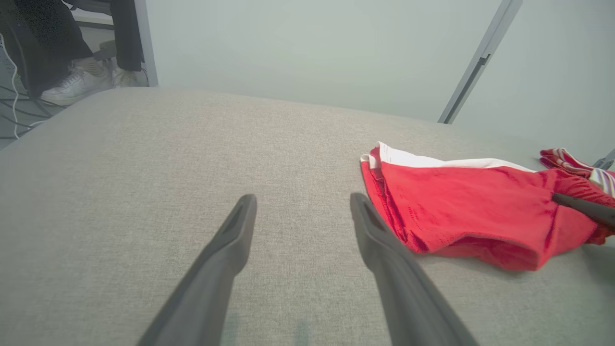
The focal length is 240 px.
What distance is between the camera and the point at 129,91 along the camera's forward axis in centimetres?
37.6

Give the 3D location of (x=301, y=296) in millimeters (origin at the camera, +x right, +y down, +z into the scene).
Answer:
(-3, 94, 174)

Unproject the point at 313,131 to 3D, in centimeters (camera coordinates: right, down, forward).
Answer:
(1.3, -5.6, 36.1)

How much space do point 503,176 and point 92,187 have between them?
0.458 m

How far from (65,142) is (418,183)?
401 millimetres

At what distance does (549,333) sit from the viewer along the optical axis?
0.626 ft

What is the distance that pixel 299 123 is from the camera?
0.377 meters

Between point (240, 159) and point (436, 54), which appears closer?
point (240, 159)

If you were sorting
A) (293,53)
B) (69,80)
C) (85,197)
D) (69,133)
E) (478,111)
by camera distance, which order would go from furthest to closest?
(69,80) → (478,111) → (293,53) → (69,133) → (85,197)

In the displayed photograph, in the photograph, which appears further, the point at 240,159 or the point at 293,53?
the point at 293,53

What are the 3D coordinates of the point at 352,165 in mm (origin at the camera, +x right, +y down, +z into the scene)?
(60, -4, 304)

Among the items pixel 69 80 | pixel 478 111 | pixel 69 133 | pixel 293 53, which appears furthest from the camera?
pixel 69 80

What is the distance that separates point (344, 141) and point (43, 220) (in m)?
0.327

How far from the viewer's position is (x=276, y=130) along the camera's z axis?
0.345m

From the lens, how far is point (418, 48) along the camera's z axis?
27.38 inches

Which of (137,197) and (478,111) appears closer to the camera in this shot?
(137,197)

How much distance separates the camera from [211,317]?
0.199ft

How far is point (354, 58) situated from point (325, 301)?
2.241 ft

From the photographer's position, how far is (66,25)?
82.6cm

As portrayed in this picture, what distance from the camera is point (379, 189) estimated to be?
271 mm

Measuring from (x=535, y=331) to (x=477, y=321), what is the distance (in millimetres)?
58

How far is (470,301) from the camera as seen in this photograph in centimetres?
19.7

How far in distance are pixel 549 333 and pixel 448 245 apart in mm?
113
